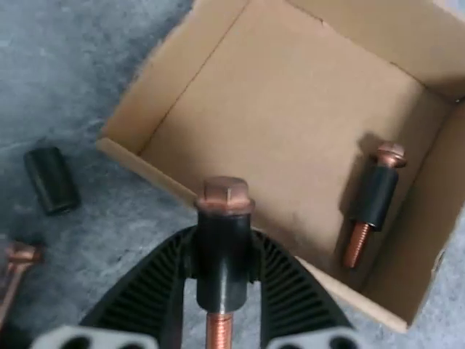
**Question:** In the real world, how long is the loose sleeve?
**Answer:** 40 mm

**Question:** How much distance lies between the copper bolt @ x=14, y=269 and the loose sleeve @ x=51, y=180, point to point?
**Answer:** 49 mm

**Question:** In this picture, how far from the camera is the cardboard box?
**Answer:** 215 mm

